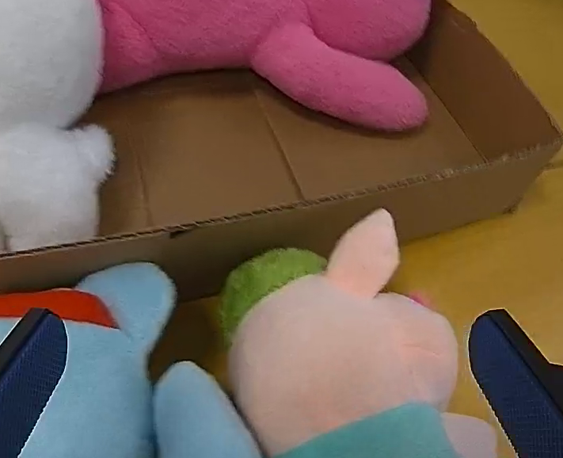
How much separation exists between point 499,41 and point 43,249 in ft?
1.811

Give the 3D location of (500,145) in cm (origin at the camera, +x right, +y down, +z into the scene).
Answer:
(17.2, -6.2, 35.1)

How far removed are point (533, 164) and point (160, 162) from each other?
253 mm

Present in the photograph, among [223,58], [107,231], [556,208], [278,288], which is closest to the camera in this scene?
[278,288]

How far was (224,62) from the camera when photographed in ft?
1.100

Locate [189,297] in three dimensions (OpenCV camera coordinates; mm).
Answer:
(-49, 38, 259)

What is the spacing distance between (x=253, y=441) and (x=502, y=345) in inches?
4.10

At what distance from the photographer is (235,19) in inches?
12.20

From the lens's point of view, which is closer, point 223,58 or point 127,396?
point 127,396

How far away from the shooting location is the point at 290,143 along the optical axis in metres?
0.344

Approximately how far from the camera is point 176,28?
0.298 meters

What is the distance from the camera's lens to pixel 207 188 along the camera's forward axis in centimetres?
31.0

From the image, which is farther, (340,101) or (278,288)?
(340,101)

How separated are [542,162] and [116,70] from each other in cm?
30.2

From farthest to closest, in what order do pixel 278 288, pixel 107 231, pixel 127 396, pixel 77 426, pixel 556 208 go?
1. pixel 556 208
2. pixel 107 231
3. pixel 278 288
4. pixel 127 396
5. pixel 77 426

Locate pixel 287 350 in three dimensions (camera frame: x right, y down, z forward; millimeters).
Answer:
(2, 47, 182)

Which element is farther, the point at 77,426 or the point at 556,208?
the point at 556,208

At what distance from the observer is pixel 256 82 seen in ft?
1.226

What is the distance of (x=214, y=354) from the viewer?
0.842 ft

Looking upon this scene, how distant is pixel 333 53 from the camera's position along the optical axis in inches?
13.21

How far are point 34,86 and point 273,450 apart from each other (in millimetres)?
191

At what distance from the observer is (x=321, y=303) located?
0.638ft

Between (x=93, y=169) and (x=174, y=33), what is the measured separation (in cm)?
11.6
